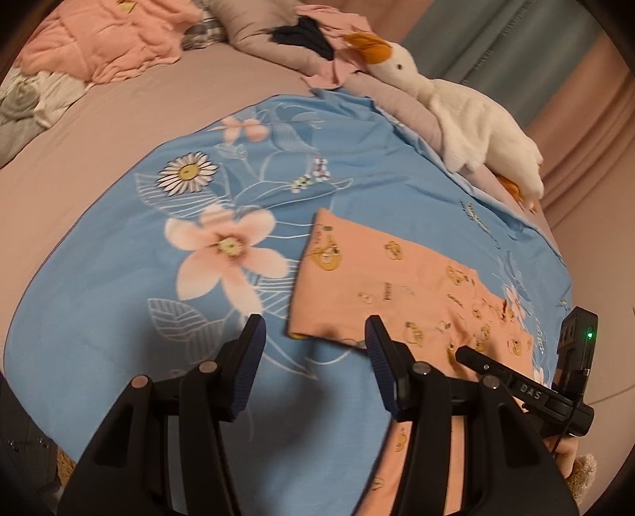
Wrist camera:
1. which one is more distant the surface at (281, 283) or the white plush goose at (468, 118)
Tell me briefly.
Farther: the white plush goose at (468, 118)
2. which one is more distant the surface at (514, 354) or the blue floral sheet at (118, 278)
Tell me briefly.
Farther: the surface at (514, 354)
3. which one is more distant the surface at (404, 107) or the surface at (306, 381)
Tell me briefly.
Farther: the surface at (404, 107)
4. which one is more distant the surface at (481, 288) or the surface at (146, 370)
Tell me briefly.
Farther: the surface at (481, 288)
5. Let me know the depth of the surface at (169, 362). [inches] Tell me briefly.
Somewhere near 5.0 inches.
6. I'm wondering how far the blue floral sheet at (118, 278) is from the white plush goose at (468, 118). [inches] Tell me briefly.
My estimate is 29.7 inches.
